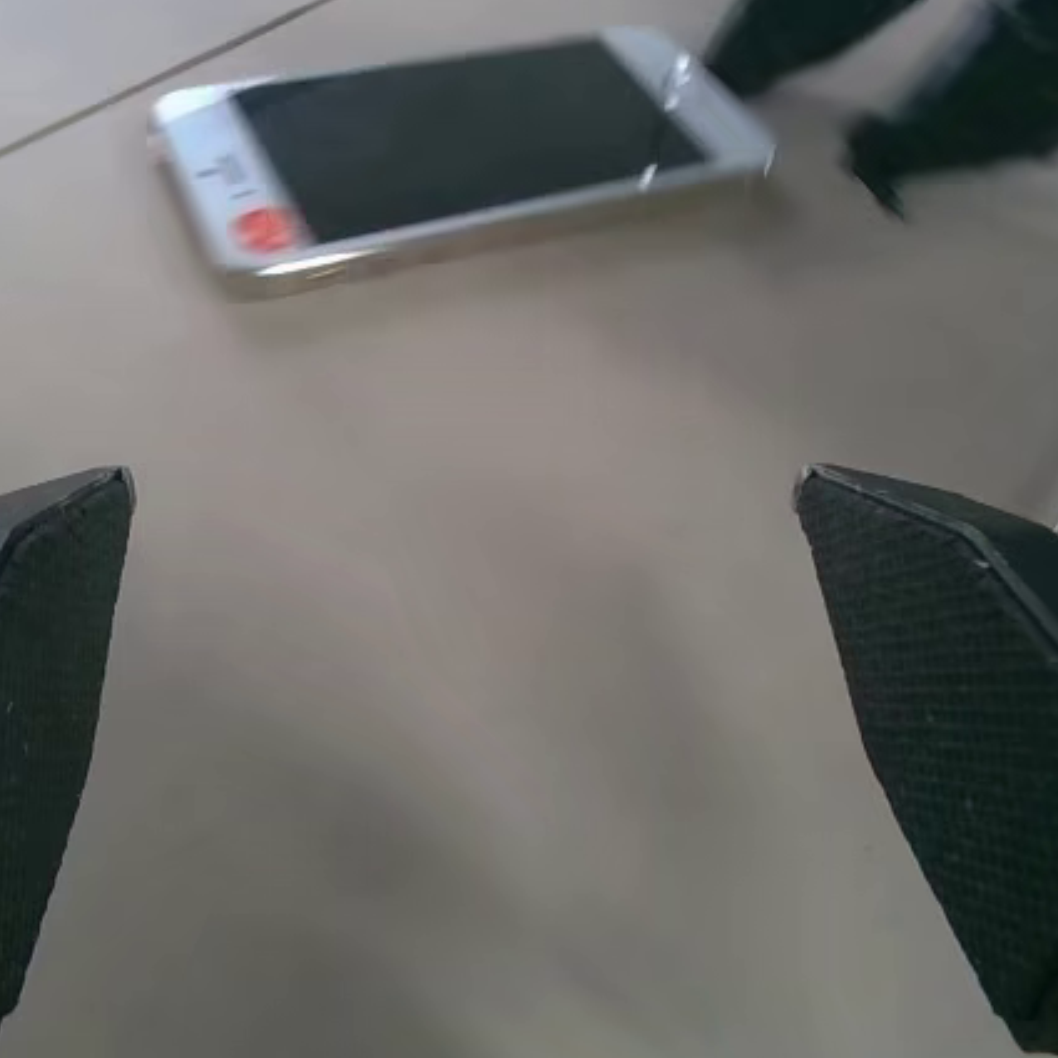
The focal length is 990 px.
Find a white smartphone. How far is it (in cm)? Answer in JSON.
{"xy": [304, 177], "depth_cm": 17.6}
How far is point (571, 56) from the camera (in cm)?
21.3
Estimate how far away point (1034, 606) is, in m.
0.066
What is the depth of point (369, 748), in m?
0.111
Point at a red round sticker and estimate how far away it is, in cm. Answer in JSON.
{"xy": [267, 227], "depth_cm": 16.8}
